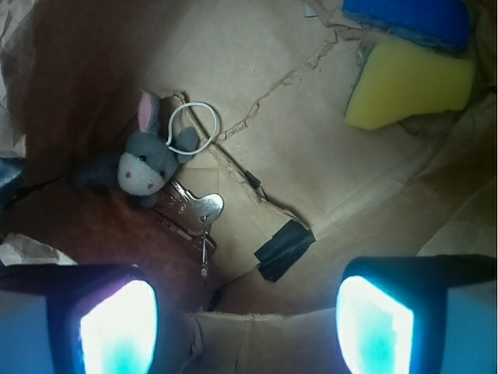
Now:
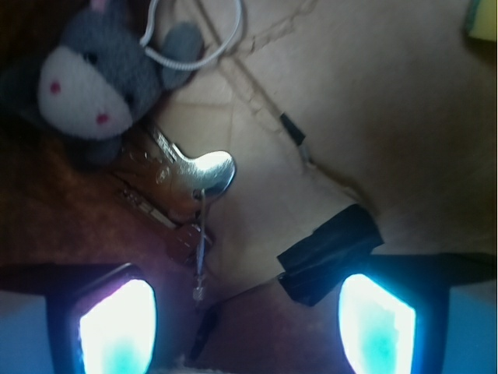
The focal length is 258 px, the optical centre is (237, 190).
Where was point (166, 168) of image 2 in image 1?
[183, 205]
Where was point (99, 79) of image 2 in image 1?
[148, 168]
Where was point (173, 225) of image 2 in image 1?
[191, 238]
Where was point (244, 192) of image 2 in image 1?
[230, 215]
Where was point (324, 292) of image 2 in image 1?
[282, 273]
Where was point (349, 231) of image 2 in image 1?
[293, 235]
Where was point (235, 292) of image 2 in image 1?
[232, 278]
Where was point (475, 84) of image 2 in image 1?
[357, 144]
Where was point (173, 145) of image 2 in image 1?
[186, 191]
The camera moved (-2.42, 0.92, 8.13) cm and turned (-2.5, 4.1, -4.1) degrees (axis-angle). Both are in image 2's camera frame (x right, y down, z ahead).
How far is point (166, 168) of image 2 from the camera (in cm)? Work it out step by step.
Match in image 1: (183, 205)
Lens distortion: small
Corrected for the turn = (183, 205) rotated by (2.5, -4.1, 4.1) degrees = (163, 189)
Parallax in y = 189 - 168 = 21 px
Pixels from centre = 189 - 190 = -1 px
Depth = (focal length * move down - pixels from centre * move ahead) / parallax = (258 * 0.92 - (-1) * 8.13) / 21 = (237.36 - (-8.13)) / 21 = 245.49 / 21 = 11.7 cm
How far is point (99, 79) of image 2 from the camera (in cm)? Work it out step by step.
Match in image 1: (148, 168)
Lens distortion: small
Corrected for the turn = (148, 168) rotated by (2.5, -4.1, 4.1) degrees = (129, 149)
Parallax in y = 149 - 79 = 70 px
Pixels from centre = 149 - 190 = -41 px
Depth = (focal length * move down - pixels from centre * move ahead) / parallax = (258 * 0.92 - (-41) * 8.13) / 70 = (237.36 - (-333.33)) / 70 = 570.69 / 70 = 8.2 cm
